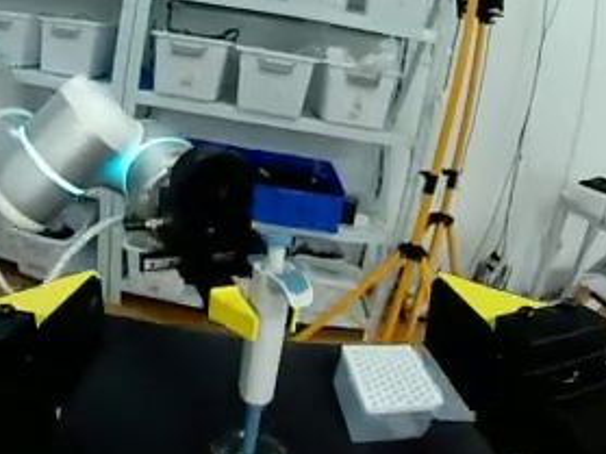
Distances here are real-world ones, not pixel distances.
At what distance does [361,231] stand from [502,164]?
1.094m

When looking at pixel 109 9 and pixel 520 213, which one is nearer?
pixel 109 9

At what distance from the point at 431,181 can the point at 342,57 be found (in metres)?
0.567

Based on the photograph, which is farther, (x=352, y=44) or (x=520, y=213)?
(x=520, y=213)

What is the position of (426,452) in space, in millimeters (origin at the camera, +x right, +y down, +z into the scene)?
(155, 292, 515)

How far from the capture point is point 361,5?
1.587m

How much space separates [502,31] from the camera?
214.7cm

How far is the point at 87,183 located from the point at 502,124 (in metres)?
2.369

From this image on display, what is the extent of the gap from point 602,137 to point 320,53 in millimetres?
2087

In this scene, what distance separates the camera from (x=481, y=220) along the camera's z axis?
2.536 metres

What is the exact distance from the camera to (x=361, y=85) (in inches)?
63.08

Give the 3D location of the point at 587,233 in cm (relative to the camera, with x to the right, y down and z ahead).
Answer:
(165.6, 13.2, 232.2)

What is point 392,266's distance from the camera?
5.881 ft

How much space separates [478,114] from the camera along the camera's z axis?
2299 millimetres

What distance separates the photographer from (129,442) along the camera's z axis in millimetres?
449

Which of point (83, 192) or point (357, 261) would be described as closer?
point (83, 192)

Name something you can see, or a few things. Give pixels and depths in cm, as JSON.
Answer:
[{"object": "white tip box", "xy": [387, 387], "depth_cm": 53.8}, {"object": "pipette", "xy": [261, 361], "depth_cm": 31.8}]

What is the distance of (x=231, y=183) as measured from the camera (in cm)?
36.2
